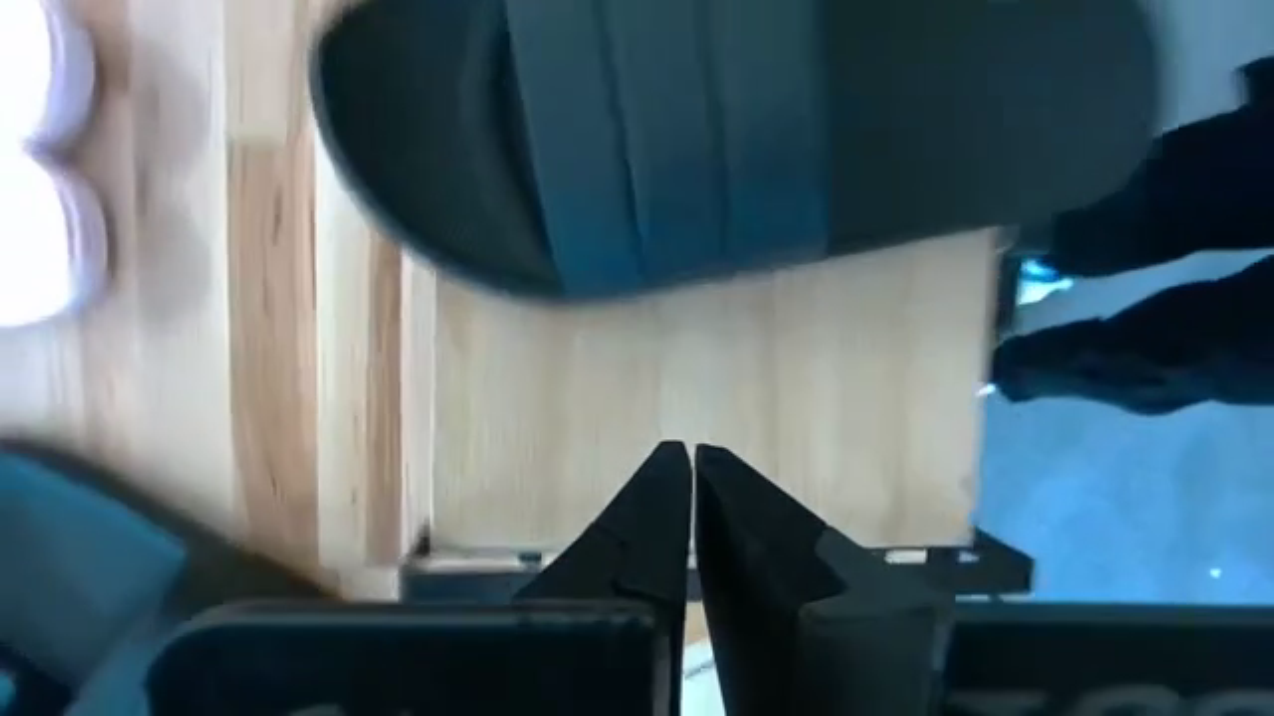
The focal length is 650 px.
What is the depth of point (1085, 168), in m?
0.17
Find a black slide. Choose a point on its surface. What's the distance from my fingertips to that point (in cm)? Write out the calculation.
Where the fingertips would meet: pixel (701, 475), depth ~ 11.0 cm
Black slide: pixel (604, 148), depth ~ 17.7 cm
Forward = object depth - fingertip depth = 17.7 - 11.0 = 6.7 cm
Right of the fingertips ~ -2.0 cm
Down from the fingertips ~ -7.8 cm
Distance = sqrt(forward**2 + right**2 + down**2) = sqrt(6.7**2 + (-2.0)**2 + (-7.8)**2) = 10.5 cm
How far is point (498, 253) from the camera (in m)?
0.19
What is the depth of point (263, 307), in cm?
34.0
